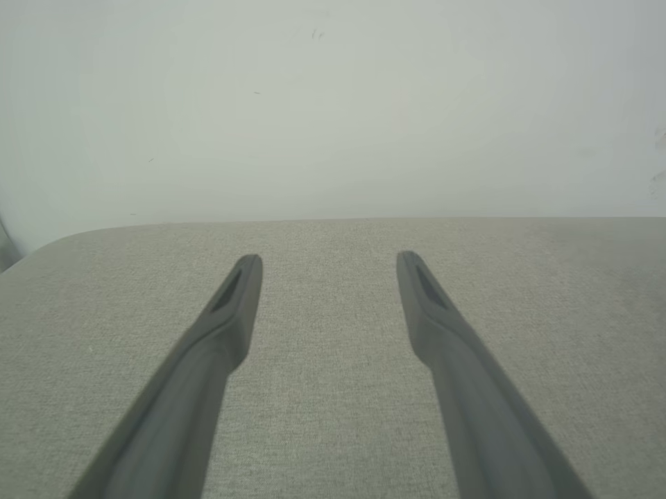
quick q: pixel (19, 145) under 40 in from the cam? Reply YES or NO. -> YES.
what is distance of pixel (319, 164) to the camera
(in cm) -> About 65.2 cm.
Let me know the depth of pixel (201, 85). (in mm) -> About 579 mm.
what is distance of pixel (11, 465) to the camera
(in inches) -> About 8.1 in.
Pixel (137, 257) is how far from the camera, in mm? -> About 415 mm.
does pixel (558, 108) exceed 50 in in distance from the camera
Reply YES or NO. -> NO.
